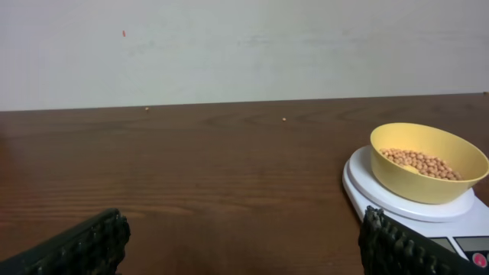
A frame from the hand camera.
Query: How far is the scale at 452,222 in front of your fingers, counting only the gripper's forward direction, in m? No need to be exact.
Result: 0.13 meters
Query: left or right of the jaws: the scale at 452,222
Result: right
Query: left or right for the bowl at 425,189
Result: right
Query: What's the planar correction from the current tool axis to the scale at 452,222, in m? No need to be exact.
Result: right by 0.23 meters, down by 0.13 meters
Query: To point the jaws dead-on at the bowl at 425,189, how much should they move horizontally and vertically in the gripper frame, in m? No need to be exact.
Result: right by 0.19 meters, down by 0.09 meters
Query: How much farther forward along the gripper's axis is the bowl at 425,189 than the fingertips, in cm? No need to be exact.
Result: 14 centimeters
